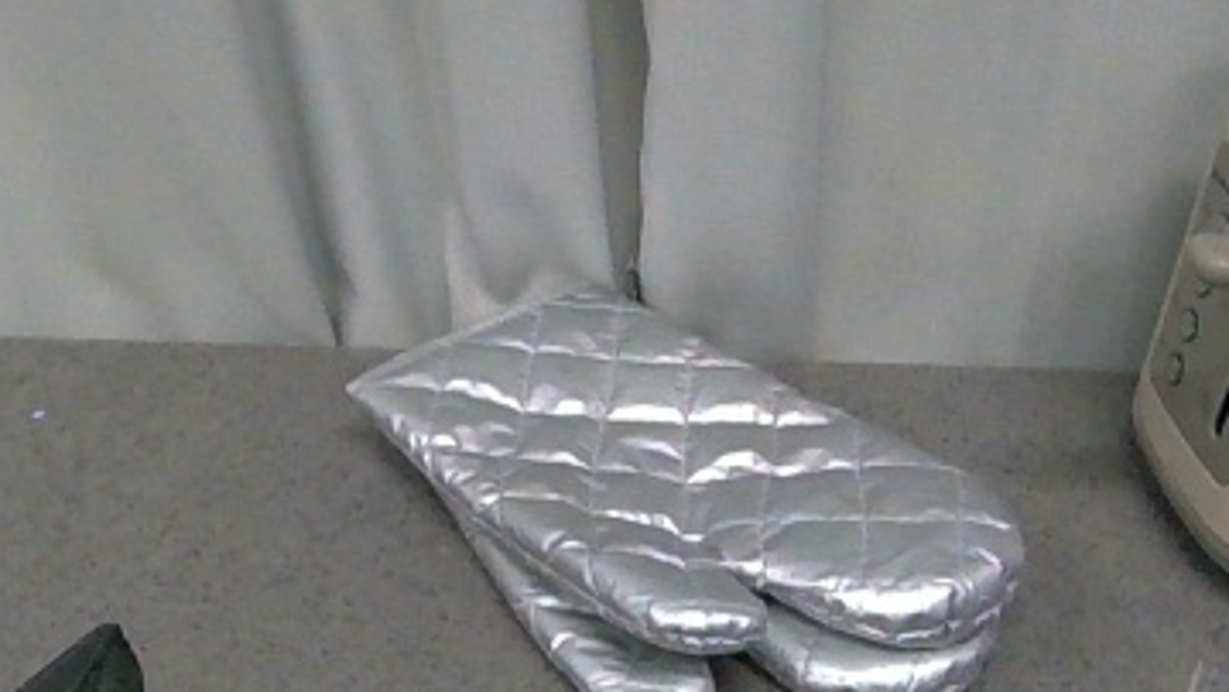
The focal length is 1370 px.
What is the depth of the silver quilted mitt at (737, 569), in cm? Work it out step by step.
Real span ≈ 28.2 cm
Opposite edges: (363, 375), (965, 687)
Span in pixels = sqrt((965 - 363)^2 + (687 - 375)^2) = 678 px
Distance = focal length * real span / span in pixels = 1370 * 28.2 / 678 = 57.0 cm
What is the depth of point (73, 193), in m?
0.65
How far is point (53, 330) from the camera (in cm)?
69.7
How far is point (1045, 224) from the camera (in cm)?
65.1
